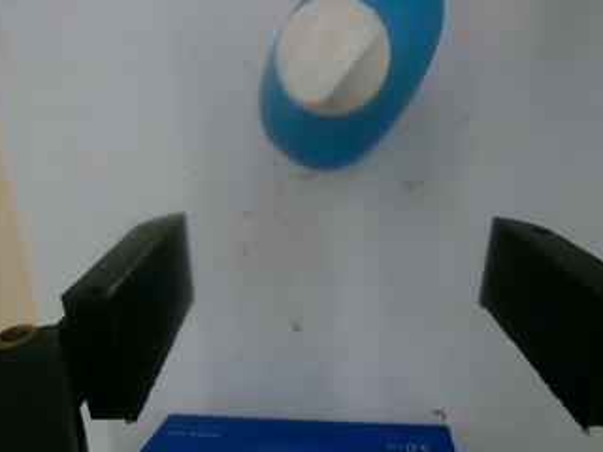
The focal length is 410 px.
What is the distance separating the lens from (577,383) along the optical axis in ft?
0.245

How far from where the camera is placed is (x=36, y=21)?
32.1 cm

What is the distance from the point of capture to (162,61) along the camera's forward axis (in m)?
0.312

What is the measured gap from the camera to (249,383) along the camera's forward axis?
350 millimetres

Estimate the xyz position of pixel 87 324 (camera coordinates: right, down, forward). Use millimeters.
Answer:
(-37, 17, 69)

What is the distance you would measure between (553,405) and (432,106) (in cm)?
24.7

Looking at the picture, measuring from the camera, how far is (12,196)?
1.161ft

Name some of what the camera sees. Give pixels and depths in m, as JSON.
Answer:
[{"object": "white cap", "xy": [336, 55], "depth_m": 0.107}]

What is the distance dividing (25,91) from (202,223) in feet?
0.607

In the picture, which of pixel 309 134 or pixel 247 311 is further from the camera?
pixel 247 311

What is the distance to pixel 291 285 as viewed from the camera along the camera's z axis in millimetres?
329

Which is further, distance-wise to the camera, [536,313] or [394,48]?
[394,48]

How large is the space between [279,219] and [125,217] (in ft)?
0.434

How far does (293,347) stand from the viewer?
339 millimetres

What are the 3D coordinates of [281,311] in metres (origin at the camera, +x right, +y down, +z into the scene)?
(-0.016, 0.070, 0.335)

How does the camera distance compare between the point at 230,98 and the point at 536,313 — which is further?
the point at 230,98

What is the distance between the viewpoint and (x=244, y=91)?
307 millimetres

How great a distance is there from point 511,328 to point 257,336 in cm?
27.1
